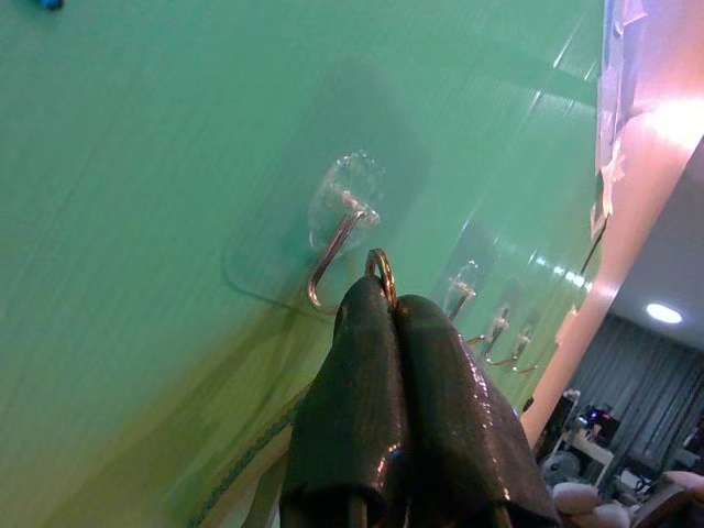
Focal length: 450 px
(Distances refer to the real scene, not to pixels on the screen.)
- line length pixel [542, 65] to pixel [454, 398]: 133 mm
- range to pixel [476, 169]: 144 mm
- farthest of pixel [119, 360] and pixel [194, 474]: pixel [194, 474]
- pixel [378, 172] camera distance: 108 mm
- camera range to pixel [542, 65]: 151 mm
